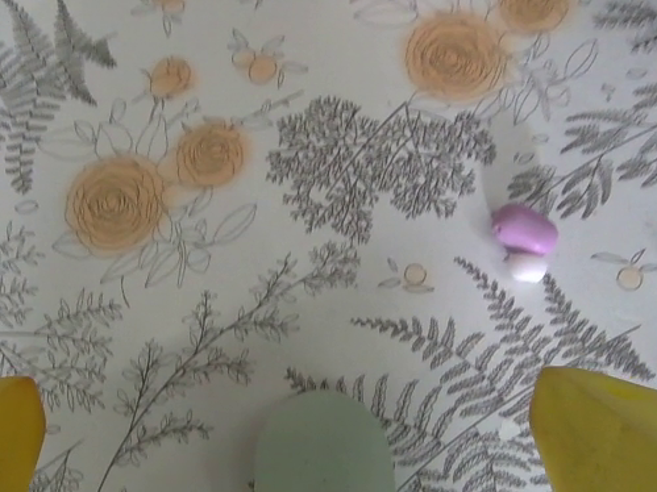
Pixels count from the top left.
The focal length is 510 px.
**With respect to the purple earbud, does the pale green case near (324,467) appear down or up in the frame?**
Down.

**Which direction, right or left, would a robot push the pale green case near (324,467) to get it to the purple earbud?**
Right.

